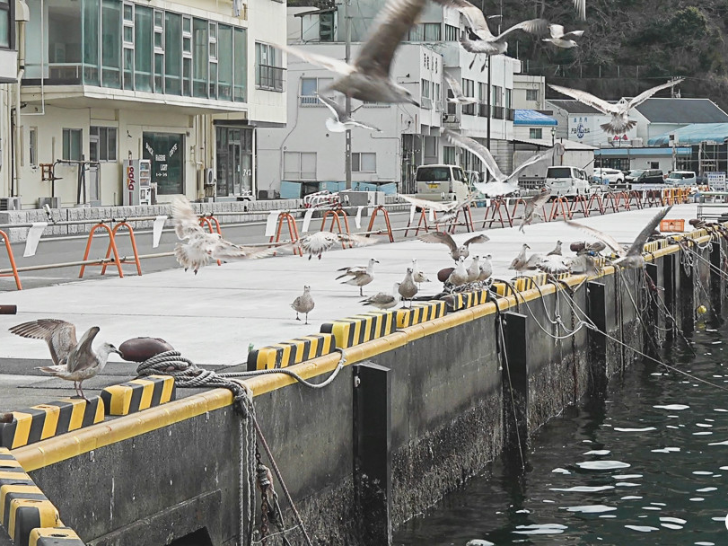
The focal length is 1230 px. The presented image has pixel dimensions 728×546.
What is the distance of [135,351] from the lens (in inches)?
337

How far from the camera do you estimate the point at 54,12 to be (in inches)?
1530

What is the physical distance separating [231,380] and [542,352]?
7.72m

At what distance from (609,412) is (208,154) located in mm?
33935

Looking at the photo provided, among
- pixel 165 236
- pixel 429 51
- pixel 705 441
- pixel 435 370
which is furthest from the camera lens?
pixel 429 51

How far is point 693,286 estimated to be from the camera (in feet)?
80.1

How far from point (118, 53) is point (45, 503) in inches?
1414

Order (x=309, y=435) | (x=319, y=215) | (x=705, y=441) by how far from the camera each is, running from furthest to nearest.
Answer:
(x=319, y=215), (x=705, y=441), (x=309, y=435)

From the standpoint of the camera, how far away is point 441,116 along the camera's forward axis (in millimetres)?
71414

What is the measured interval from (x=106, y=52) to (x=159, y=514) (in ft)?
112

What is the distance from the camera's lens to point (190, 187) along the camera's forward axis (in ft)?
154

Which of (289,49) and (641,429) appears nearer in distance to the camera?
(289,49)

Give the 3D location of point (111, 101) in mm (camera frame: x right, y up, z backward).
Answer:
(-8191, 5556, -40237)

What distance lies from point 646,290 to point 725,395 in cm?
418

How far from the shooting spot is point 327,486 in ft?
29.9

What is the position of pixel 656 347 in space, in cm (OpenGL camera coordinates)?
(498, -128, -2086)

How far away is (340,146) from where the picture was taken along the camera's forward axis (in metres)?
61.6

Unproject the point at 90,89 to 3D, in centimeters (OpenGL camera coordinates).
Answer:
(-843, 566, -3818)

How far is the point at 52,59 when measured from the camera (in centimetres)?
3865

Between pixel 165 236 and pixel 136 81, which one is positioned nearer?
pixel 165 236

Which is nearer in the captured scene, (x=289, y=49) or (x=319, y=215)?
(x=289, y=49)

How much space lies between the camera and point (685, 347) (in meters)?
21.7

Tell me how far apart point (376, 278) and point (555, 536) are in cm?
854
